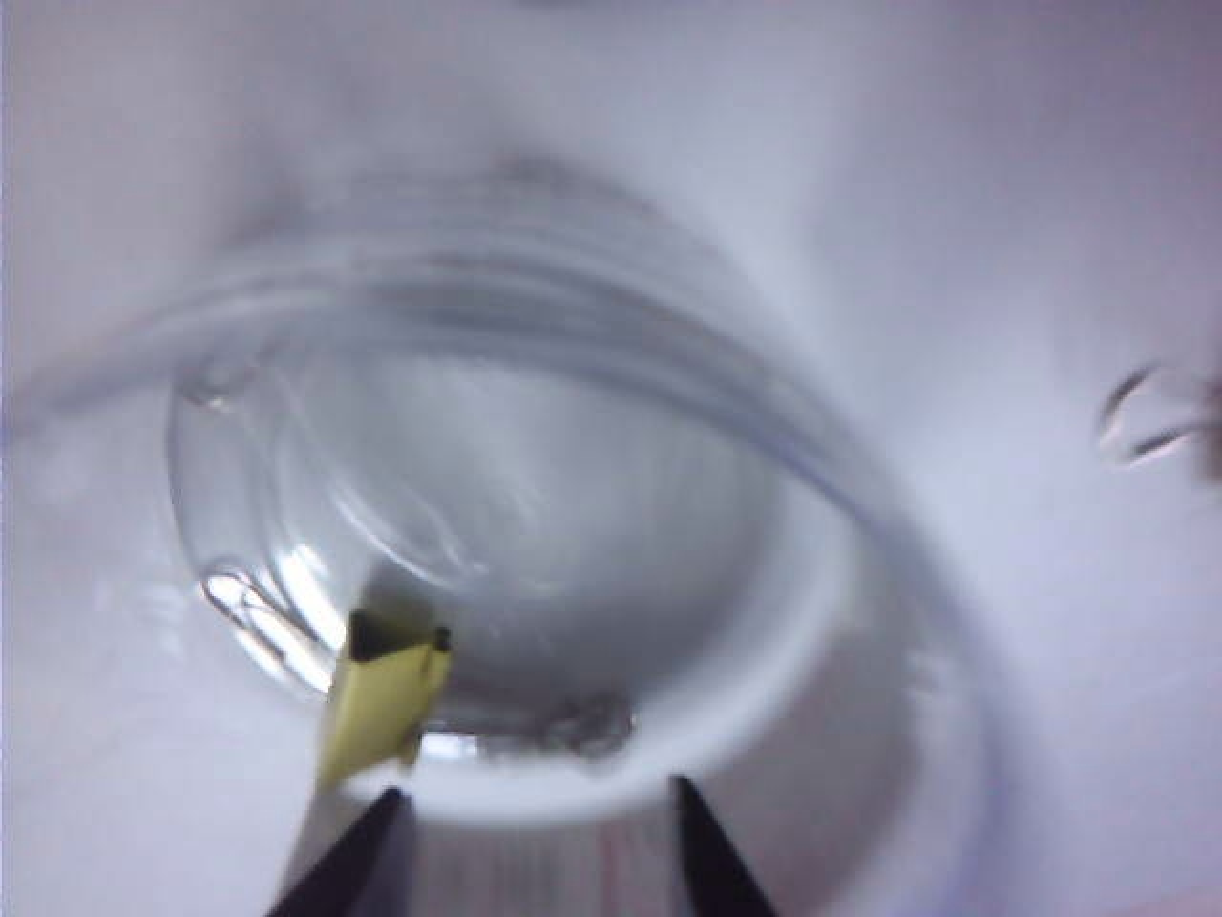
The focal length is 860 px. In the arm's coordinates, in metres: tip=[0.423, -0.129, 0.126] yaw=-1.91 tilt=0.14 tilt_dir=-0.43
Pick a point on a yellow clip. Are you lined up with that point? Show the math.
Yellow clip: at (392, 673)
Spot straight below the gripper: (565, 606)
Offset right in the image ≈ -0.025 m
Offset up in the image ≈ -0.007 m
Image right, in the arm's axes = (cos(yaw), sin(yaw)) = (cos(-1.91), sin(-1.91)) = (-0.333, -0.943)
Image up, in the arm's axes = (-sin(yaw), cos(yaw)) = (0.943, -0.333)
Move = offset right · image right + offset up · image up = -0.025 · (-0.333, -0.943) + (-0.007) · (0.943, -0.333) = (0.002, 0.026) m
Target = tip + move = (0.423, -0.129) + (0.002, 0.026) = (0.425, -0.103) m
Distance to move = √(0.002² + 0.026²) = 0.026 m
Lined up (within 0.02 m)? 0.026 ≥ 0.02, so no
